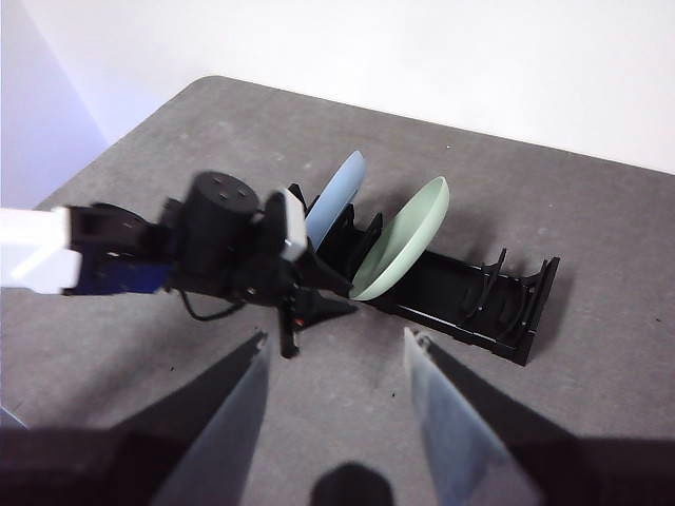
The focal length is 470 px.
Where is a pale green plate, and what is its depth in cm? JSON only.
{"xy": [385, 273], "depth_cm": 53.9}
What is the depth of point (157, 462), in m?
0.064
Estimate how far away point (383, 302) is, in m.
0.646
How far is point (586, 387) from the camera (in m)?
0.561
